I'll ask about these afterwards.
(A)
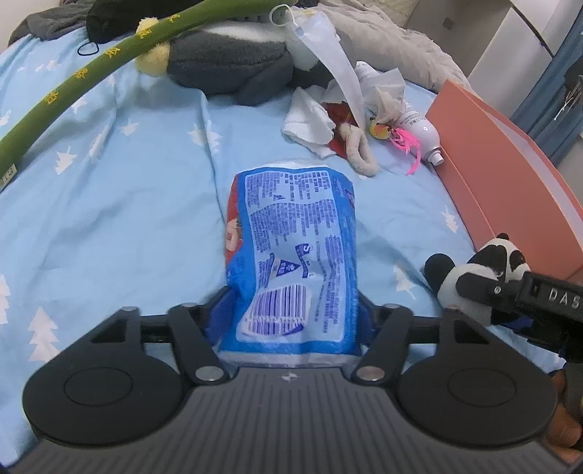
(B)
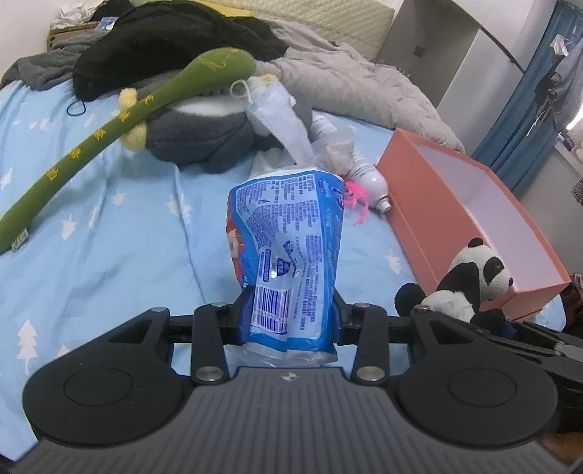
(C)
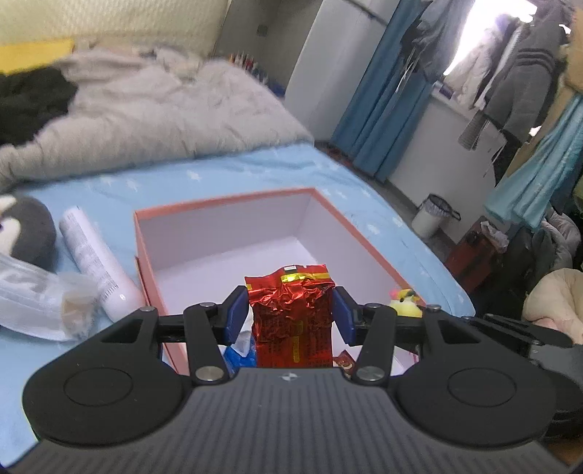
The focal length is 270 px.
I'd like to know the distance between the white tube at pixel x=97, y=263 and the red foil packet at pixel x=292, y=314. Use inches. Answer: 11.3
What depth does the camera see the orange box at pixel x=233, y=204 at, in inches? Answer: 15.1
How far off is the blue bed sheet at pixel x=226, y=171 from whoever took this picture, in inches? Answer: 24.0
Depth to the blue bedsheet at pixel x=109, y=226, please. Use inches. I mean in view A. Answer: 6.3
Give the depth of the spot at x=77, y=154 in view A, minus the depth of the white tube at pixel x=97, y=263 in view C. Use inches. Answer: -4.0
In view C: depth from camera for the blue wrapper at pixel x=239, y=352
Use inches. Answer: 10.0
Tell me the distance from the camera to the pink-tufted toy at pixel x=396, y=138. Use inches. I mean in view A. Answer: 13.0
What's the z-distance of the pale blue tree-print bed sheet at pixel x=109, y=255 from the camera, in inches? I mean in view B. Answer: 9.0
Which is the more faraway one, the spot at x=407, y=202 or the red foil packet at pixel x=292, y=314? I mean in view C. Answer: spot at x=407, y=202
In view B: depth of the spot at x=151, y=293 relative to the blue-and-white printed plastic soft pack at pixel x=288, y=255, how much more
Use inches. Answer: 3.8
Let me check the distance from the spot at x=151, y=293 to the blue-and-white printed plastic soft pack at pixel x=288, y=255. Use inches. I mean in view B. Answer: 6.5
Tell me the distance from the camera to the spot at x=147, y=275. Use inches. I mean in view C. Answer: 10.3
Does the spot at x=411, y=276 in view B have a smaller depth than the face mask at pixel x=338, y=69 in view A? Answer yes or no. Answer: No.
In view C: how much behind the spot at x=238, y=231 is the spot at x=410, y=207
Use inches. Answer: 65.6
